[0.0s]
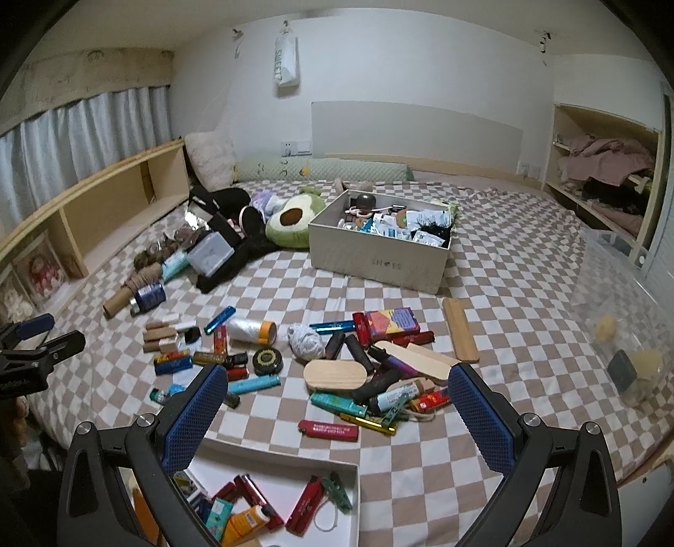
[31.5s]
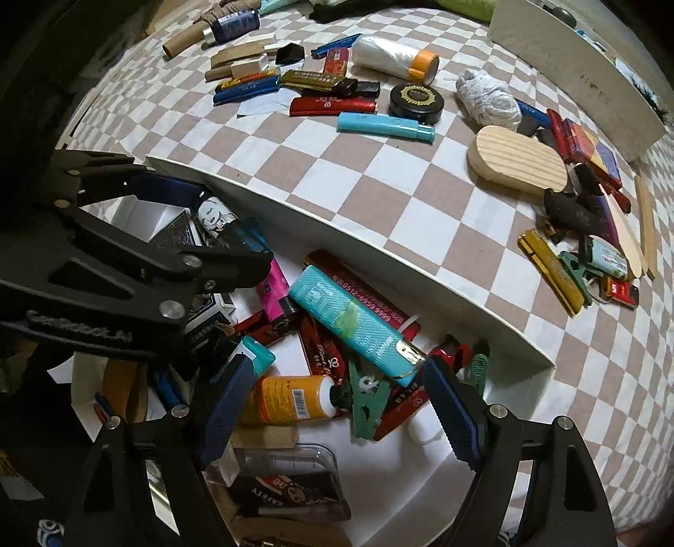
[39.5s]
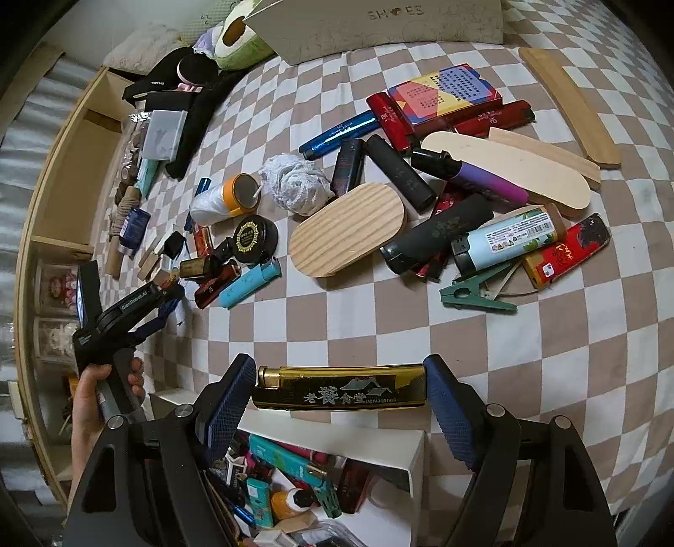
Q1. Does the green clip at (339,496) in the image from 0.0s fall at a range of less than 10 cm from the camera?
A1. nope

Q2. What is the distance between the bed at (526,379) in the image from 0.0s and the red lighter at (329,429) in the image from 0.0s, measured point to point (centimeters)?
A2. about 33.5 cm

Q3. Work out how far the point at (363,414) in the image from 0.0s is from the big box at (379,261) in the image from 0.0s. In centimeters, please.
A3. about 33.0 cm

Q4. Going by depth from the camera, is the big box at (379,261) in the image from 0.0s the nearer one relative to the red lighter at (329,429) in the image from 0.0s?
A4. nope

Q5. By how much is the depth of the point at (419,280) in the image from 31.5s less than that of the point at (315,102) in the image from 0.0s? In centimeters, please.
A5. 92.4 cm

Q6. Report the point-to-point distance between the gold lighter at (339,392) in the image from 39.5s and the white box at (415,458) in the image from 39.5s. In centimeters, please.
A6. about 6.8 cm

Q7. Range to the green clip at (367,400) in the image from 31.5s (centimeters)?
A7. about 15.4 cm

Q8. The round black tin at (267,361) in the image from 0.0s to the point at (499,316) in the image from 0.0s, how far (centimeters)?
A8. about 45.4 cm

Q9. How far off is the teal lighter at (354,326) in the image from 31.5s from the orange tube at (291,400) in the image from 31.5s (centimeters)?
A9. about 6.0 cm

